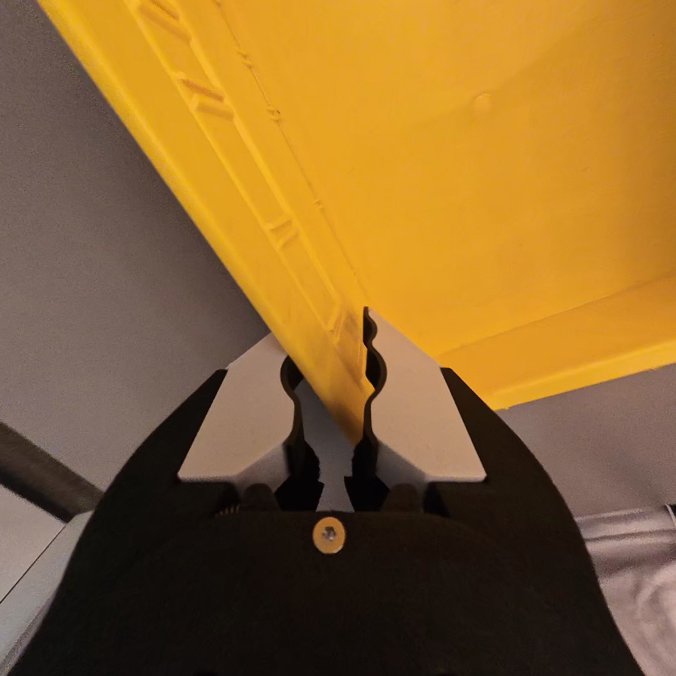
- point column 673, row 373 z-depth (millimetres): 204
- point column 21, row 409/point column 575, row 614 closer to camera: point column 575, row 614
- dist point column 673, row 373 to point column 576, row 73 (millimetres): 210
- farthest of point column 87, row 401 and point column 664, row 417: point column 87, row 401
